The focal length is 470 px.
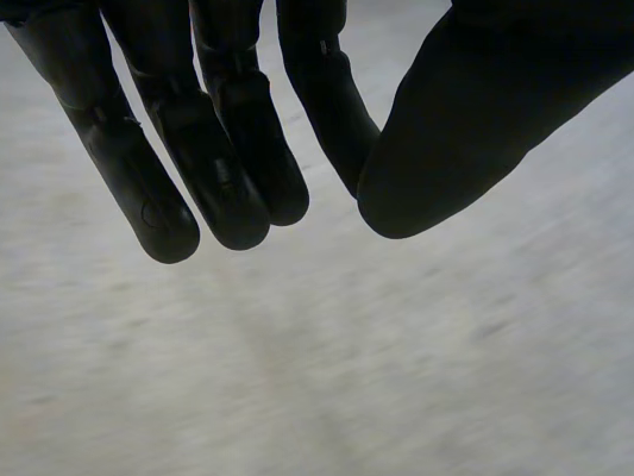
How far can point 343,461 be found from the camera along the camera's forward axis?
55.4 centimetres

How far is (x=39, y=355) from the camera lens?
22.05 inches

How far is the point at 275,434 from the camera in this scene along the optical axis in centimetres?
55.7

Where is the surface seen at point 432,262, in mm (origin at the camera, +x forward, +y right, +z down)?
(749, 182, 39)

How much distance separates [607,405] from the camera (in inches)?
25.85

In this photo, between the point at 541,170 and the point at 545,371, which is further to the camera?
the point at 541,170

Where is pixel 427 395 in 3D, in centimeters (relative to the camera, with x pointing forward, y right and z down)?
(62.0, 14.7, 21.0)

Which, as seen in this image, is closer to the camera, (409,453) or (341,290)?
(409,453)

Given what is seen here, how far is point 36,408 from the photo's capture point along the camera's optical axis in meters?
0.525

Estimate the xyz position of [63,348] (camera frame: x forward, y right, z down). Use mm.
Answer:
(571, -322, 140)

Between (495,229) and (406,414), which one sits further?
(495,229)

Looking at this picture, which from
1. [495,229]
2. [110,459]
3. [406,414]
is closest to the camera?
[110,459]

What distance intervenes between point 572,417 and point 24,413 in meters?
0.701

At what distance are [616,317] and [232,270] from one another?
1.979 ft

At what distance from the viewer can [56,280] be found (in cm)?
62.0

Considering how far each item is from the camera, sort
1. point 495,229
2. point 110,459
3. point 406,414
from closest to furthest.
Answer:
1. point 110,459
2. point 406,414
3. point 495,229

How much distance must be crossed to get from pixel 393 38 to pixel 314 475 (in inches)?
36.82

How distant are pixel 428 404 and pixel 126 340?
40.4 centimetres

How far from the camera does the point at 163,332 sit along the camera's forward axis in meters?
0.605

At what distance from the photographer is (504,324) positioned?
706 mm

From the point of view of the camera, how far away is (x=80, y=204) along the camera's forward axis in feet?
2.286

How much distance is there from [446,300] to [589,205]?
0.385 metres

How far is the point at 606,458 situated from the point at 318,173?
0.586 m
